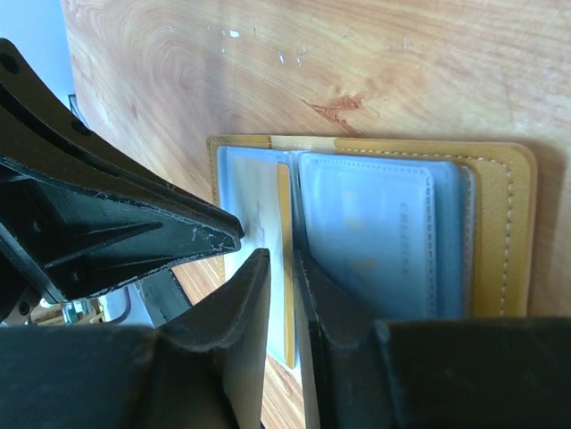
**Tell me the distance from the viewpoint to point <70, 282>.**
Roughly 16.5 centimeters.

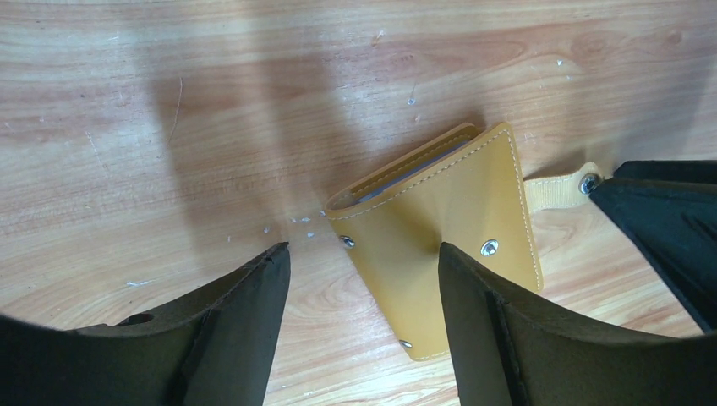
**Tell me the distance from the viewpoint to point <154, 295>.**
Roughly 14.3 centimeters.

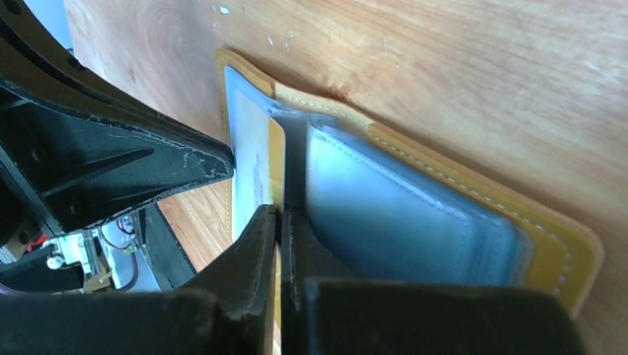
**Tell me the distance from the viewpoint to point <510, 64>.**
Roughly 8.4 centimeters.

